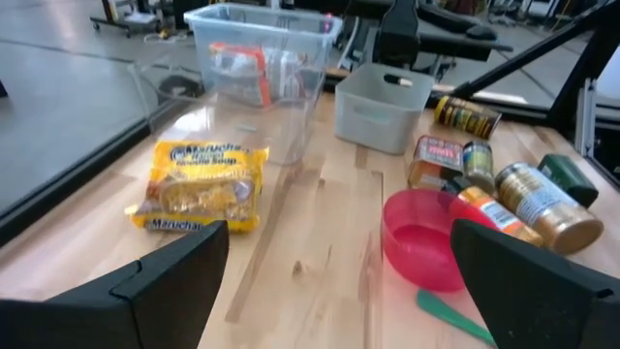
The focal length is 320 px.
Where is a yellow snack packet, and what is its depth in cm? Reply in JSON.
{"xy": [205, 178], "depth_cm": 33.7}
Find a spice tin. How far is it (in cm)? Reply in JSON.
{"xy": [547, 209], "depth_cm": 34.5}
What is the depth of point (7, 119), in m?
2.08
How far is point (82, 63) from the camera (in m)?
3.00
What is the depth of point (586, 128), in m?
0.58
